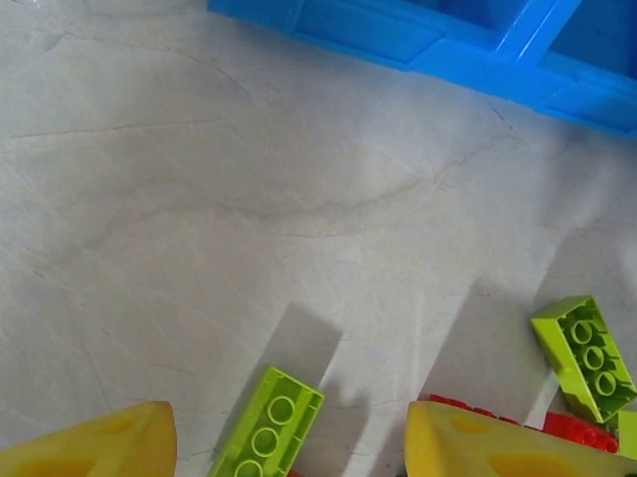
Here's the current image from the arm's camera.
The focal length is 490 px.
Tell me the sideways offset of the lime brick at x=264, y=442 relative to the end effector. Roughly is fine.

Left by 1 centimetre

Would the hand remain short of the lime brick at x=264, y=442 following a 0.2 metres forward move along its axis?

No

